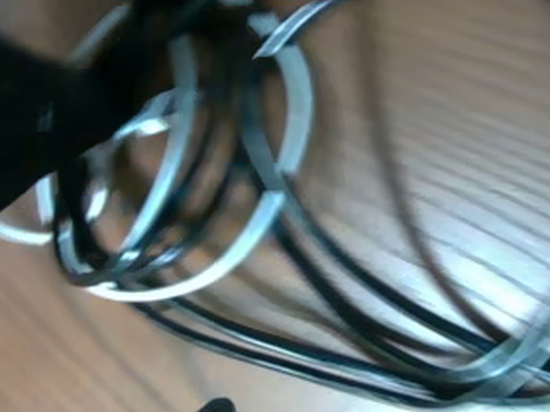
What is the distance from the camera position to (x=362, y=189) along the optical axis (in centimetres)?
18.4

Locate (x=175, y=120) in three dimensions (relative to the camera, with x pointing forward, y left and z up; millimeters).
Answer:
(228, 32, 29)

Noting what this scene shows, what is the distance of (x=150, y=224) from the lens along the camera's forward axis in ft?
0.776

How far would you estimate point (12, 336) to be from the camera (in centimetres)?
30.7

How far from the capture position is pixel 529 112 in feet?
0.494

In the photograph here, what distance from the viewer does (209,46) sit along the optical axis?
216mm

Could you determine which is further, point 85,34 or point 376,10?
point 85,34

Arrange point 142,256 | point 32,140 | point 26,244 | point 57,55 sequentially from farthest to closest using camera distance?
point 26,244 > point 57,55 > point 142,256 > point 32,140

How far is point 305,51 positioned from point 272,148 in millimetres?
31

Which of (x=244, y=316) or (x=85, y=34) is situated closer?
(x=244, y=316)

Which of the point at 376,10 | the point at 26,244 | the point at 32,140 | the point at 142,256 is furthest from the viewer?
the point at 26,244

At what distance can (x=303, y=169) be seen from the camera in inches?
7.73

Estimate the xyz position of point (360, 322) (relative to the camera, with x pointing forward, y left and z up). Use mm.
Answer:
(188, -26, -35)

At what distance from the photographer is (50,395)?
0.295 m

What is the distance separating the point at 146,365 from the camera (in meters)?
0.253

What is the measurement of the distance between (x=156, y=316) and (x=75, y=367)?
0.191 feet

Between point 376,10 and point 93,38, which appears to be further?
point 93,38

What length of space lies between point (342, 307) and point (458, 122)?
0.217 ft

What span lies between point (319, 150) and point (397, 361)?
0.219 ft

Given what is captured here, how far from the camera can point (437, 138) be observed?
16.7 centimetres

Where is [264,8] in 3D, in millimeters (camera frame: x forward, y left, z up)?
(200, 2, 60)

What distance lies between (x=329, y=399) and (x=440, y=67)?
0.106 metres

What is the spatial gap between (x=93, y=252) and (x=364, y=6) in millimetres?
146
